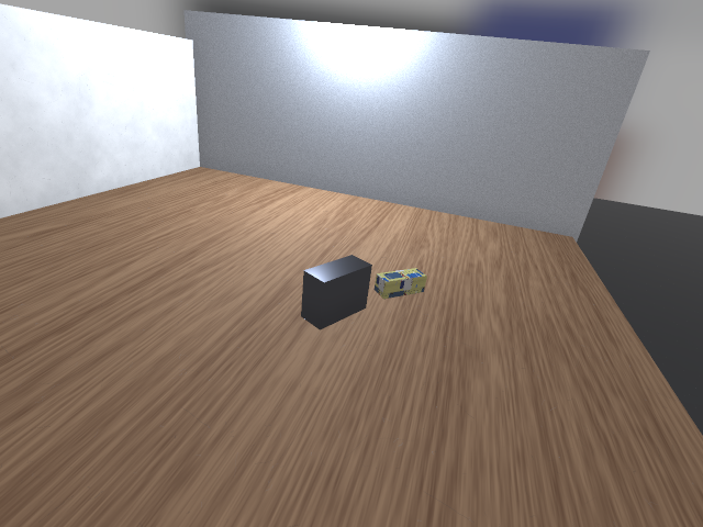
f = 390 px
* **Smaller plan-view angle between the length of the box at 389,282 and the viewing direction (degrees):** 60
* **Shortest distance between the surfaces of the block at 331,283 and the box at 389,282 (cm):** 4
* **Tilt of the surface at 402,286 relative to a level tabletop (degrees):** 89
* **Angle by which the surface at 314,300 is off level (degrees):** 90
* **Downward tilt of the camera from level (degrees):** 25
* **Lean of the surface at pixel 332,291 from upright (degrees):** 0
